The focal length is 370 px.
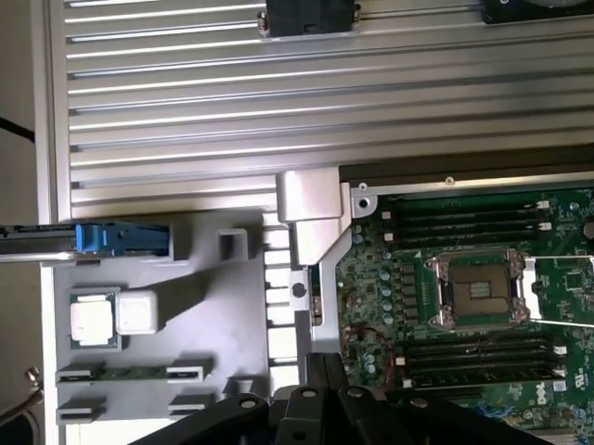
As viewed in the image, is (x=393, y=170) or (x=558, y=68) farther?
(x=558, y=68)

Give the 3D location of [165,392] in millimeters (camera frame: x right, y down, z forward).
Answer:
(-132, 168, 367)

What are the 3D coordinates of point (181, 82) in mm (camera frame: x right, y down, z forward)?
(-123, -154, 389)

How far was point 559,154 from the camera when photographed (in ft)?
0.68

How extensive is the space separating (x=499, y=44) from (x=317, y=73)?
19.7cm

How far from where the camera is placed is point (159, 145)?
38.8 cm

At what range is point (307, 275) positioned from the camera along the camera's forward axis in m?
0.22

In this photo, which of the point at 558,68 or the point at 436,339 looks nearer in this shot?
the point at 436,339

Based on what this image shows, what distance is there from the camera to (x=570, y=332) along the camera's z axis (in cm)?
35.0

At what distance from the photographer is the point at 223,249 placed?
358mm

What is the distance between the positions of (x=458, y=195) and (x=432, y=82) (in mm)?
125

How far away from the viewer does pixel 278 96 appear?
0.39 meters

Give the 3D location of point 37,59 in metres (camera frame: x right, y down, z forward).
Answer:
(-0.284, -0.183, 0.396)

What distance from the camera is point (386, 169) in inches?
8.19

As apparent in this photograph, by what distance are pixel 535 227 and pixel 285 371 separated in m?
0.28

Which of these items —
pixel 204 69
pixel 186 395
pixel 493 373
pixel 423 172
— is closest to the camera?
pixel 423 172

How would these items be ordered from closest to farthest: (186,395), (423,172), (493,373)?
(423,172)
(493,373)
(186,395)

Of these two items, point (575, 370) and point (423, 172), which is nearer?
point (423, 172)

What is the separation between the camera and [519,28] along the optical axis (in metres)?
0.39

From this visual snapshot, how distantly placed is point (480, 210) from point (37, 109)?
475mm

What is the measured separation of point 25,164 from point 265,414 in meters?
1.59

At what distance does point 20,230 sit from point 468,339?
1.232 ft

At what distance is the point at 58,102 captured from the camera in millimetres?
392
